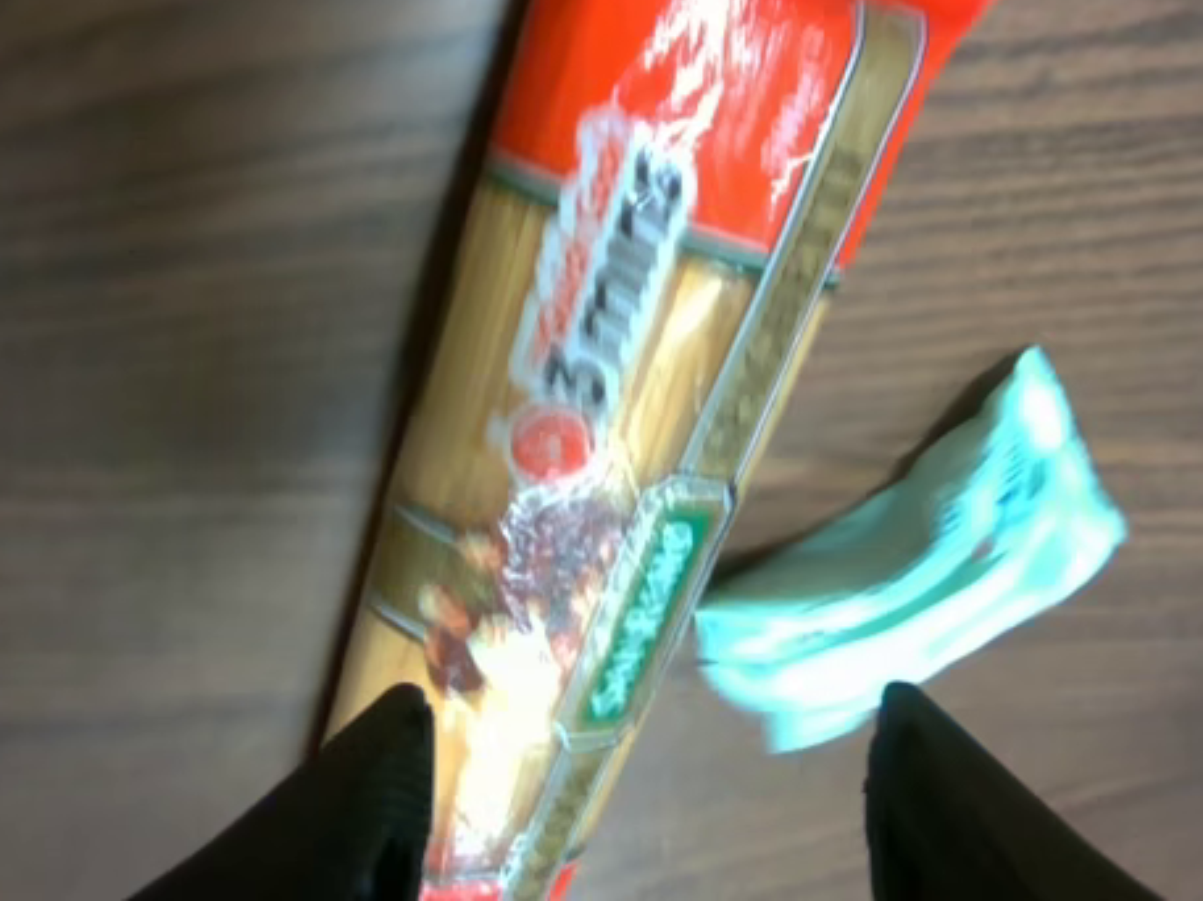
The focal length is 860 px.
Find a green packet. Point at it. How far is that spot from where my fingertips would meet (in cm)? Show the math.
Where the fingertips would meet: at (628, 731), depth: about 9.5 cm
Green packet: at (993, 530), depth: about 23.6 cm
Forward = object depth - fingertip depth = 23.6 - 9.5 = 14.1 cm
Right of the fingertips: about 10.0 cm
Down from the fingertips: about -0.6 cm
Distance = sqrt(forward^2 + right^2 + down^2) = sqrt(14.1^2 + 10.0^2 + (-0.6)^2) = 17.3 cm
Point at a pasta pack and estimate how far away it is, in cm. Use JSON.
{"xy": [725, 72], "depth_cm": 14.8}
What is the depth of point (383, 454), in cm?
21.2
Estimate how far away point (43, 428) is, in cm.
18.9
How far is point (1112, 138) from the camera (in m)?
0.22
